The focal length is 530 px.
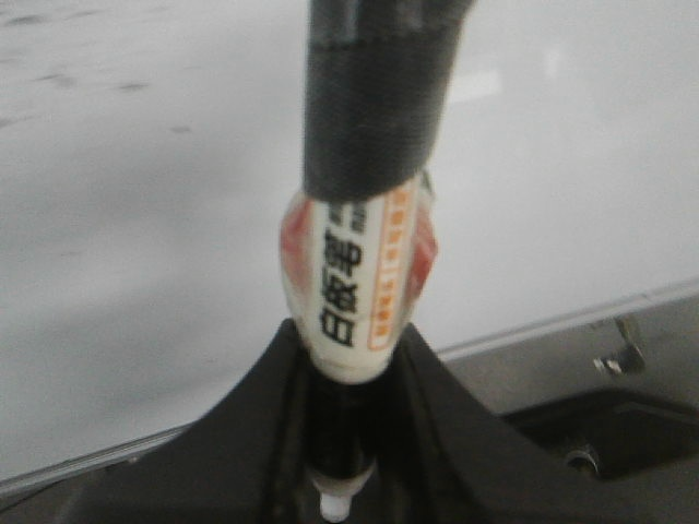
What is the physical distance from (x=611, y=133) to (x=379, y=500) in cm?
17.9

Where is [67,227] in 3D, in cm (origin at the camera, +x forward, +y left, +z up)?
(18.8, 9.9, 0.4)

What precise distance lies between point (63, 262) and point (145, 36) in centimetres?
9.8

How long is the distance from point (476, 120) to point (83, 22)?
0.424 ft

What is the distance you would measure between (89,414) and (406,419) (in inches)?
10.40

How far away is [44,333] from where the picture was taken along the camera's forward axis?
0.754 feet

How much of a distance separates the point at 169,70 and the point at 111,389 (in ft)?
0.623

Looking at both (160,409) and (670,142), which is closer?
(670,142)

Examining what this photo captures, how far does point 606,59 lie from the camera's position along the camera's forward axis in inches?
7.42

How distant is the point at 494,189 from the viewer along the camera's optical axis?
9.01 inches

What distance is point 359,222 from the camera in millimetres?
76

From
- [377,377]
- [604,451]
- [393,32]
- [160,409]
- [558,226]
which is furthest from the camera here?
[604,451]

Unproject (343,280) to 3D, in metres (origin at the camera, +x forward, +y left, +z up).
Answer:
(0.083, 0.001, -0.007)

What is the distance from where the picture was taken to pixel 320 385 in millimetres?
97

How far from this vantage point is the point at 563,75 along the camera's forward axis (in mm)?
190

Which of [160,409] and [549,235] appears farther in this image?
[160,409]

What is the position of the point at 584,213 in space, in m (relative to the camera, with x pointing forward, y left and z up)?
(0.258, -0.112, 0.012)

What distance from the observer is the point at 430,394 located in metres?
0.083

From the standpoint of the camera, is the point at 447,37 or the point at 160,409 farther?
the point at 160,409

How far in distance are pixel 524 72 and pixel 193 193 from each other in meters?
0.123

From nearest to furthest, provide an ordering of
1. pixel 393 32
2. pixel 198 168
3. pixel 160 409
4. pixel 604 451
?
pixel 393 32, pixel 198 168, pixel 160 409, pixel 604 451

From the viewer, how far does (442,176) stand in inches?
8.50

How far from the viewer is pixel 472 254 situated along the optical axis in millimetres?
264
